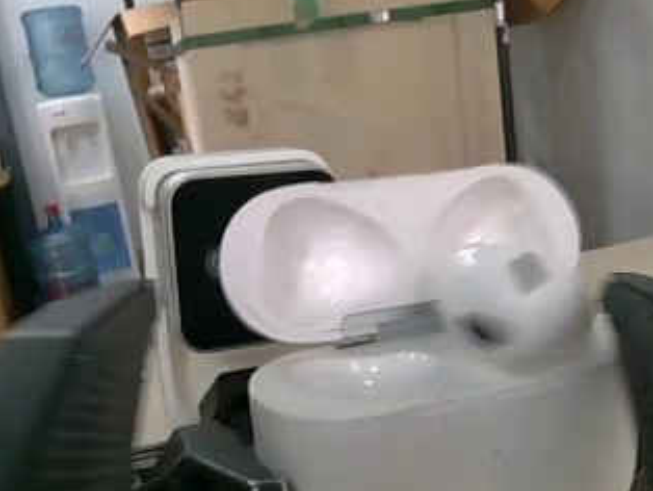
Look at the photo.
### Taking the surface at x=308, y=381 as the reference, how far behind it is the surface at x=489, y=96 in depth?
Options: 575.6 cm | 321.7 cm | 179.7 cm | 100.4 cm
100.4 cm

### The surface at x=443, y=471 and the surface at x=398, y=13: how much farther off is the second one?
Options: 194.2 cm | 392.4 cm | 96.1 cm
96.1 cm

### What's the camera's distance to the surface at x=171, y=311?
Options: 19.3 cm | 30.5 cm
19.3 cm

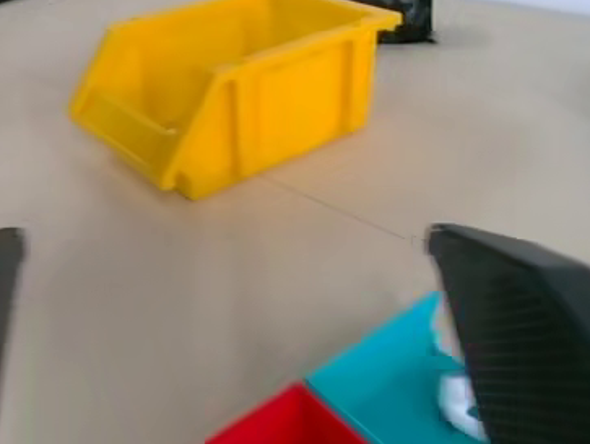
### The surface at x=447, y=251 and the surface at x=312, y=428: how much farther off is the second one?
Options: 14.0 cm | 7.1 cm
14.0 cm

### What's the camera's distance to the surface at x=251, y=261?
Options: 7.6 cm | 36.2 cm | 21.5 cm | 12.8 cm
36.2 cm

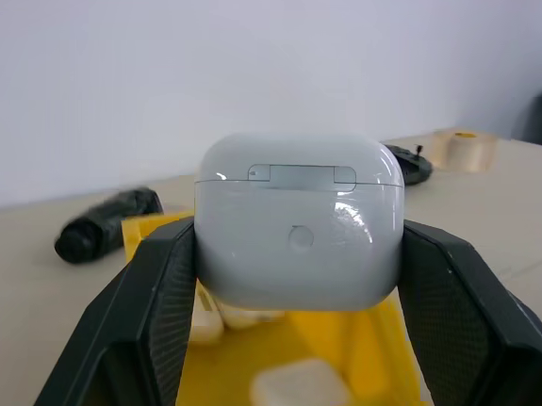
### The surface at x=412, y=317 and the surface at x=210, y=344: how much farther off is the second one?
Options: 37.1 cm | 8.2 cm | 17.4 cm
17.4 cm

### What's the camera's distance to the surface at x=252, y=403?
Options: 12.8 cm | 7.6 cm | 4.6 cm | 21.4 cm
21.4 cm

